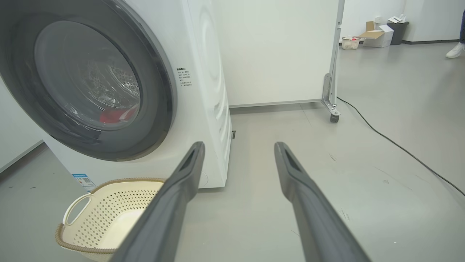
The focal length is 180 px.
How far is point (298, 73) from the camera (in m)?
0.919
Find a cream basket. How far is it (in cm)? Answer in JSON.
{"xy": [92, 235], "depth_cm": 48.9}
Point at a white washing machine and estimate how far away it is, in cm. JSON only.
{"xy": [123, 123], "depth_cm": 49.3}
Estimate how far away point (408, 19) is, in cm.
200.9
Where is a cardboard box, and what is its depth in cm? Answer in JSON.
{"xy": [378, 37], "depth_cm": 205.5}
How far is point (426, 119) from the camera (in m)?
0.832
